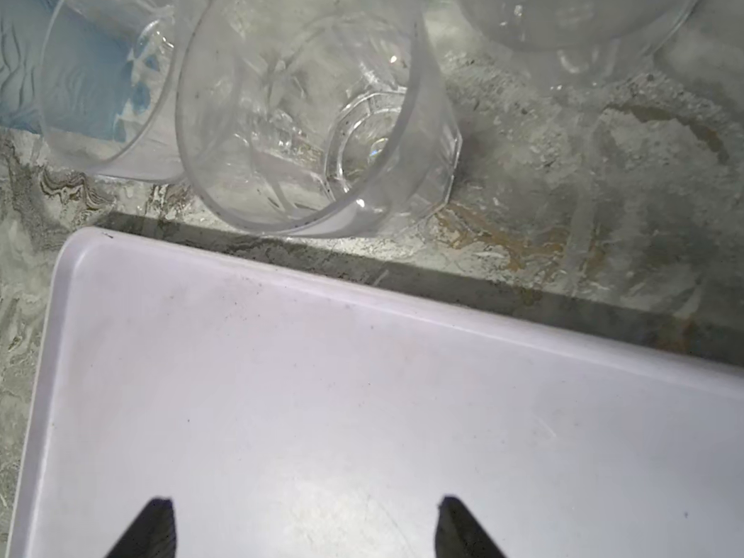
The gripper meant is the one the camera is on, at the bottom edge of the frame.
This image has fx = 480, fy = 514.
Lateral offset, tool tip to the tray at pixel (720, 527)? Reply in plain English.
Taken left-right from the claw, the tray is located 5.0 in to the right.
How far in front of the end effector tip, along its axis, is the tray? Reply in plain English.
The forward distance from the fingertips along the gripper's axis to the tray is 1.4 in.
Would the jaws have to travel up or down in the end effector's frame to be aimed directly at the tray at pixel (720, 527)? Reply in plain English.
For pointing at the tray at pixel (720, 527), the required vertical shift in the gripper's own frame is down.
